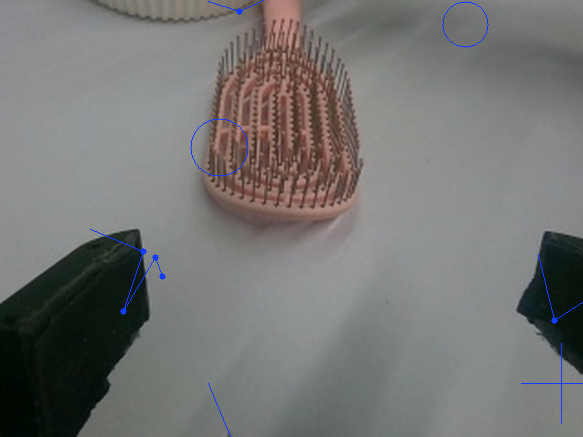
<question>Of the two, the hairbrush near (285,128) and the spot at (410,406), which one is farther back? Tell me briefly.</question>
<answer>The hairbrush near (285,128), I'd say.</answer>
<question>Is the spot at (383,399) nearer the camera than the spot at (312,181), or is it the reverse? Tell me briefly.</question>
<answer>That's the spot at (383,399).</answer>
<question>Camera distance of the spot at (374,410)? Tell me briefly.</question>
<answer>It's 13.2 cm away.</answer>
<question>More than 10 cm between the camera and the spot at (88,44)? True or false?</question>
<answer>True.</answer>
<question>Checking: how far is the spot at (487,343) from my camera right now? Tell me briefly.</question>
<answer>I'd estimate 15.3 cm.</answer>
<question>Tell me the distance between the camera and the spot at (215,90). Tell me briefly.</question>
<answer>Somewhere near 21.1 cm.</answer>
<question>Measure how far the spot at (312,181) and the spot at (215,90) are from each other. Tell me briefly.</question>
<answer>Just about 7.9 cm.</answer>
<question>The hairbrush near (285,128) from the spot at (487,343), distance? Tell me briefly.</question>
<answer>About 13.2 cm, straight-line.</answer>
